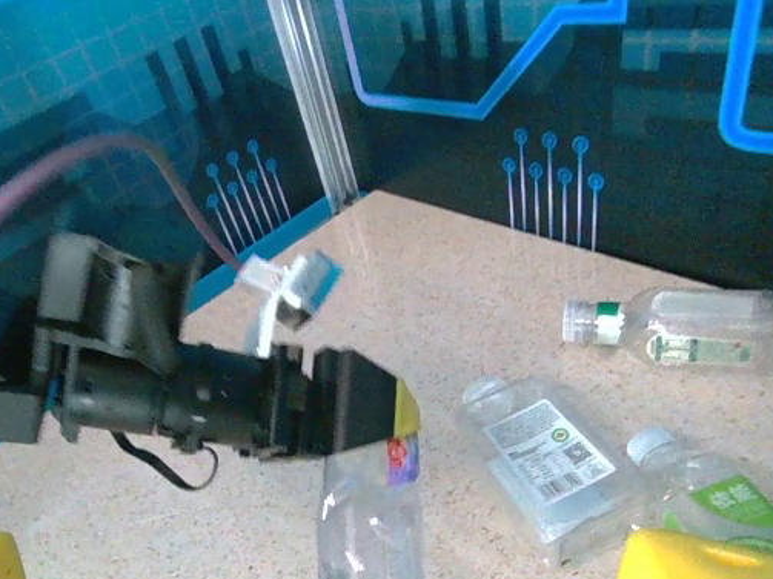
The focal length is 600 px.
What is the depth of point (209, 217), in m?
0.88
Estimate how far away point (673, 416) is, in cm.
49.8
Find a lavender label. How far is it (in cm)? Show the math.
Location: (404, 450)
Edge pixels: (403, 438), (403, 484)
Size in the image = 484 − 438 = 46 px
Actual size ≈ 2.6 cm
Distance from the camera = focal length × actual size ÷ size in the image = 600 × 2.6 ÷ 46 = 33.9 cm
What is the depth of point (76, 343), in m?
0.29
